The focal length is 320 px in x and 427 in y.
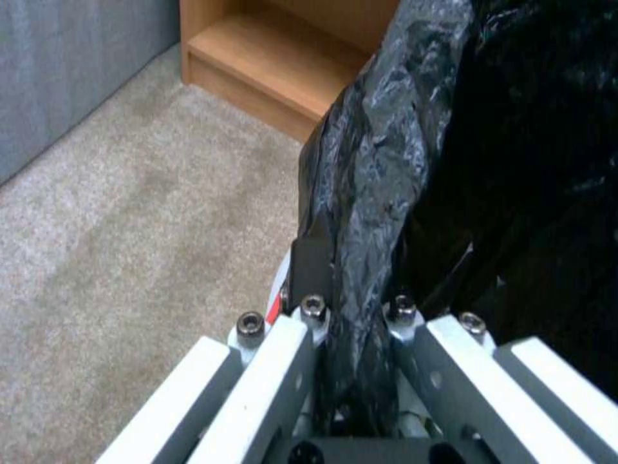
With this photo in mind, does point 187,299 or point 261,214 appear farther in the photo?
point 261,214

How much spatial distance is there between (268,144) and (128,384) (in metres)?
0.383

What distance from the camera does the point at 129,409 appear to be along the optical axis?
32.5 centimetres

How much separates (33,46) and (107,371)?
1.058 ft

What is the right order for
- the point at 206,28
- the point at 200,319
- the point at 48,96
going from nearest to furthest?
the point at 200,319, the point at 48,96, the point at 206,28

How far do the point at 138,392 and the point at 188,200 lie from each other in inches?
8.79

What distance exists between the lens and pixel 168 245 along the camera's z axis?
1.431ft

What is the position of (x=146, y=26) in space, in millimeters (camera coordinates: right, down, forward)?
(-304, -288, 585)

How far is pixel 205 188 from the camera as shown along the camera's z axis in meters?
0.505

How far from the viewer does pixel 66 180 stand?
1.462 ft

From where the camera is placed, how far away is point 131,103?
0.563 m

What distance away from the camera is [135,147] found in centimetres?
51.2

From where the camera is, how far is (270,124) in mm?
626

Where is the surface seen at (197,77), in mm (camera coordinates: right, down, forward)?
(-223, -231, 630)

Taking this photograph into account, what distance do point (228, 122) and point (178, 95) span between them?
10.6 cm

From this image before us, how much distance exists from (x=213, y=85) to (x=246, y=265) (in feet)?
1.069

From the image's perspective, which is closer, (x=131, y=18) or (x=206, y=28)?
(x=131, y=18)

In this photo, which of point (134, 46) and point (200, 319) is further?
point (134, 46)

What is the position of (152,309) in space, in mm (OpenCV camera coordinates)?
(-192, 73, 384)

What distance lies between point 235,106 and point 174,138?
140mm

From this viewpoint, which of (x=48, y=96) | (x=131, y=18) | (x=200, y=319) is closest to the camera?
(x=200, y=319)

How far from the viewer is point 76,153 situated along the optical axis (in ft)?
1.554

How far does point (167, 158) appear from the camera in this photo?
0.517 metres
